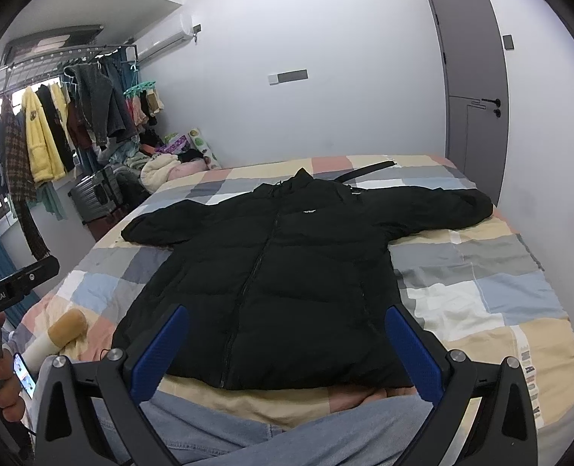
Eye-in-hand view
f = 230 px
Would you say the surface at column 241, row 179 sits under 3000 mm away from the camera? -> yes
From the surface at column 244, row 85, how far is the surface at column 229, row 299? Give it in mm. Roughly is fine. Number only. -> 2053
Range to the surface at column 347, row 320? Give it in mm. Roughly is fine. Number only. -> 336
How far off is the surface at column 145, row 262 from whoever took this picture? Give it in mm. Roughly is fine. Number only. -> 663
Less than 1000 mm between the lens and the surface at column 244, row 85? -> no
The surface at column 229, row 299 nearer to the lens than the surface at column 121, row 210? -> yes
Say the depth of the surface at column 264, row 133. Give it in mm. Roughly is fine. Number only. -> 2047
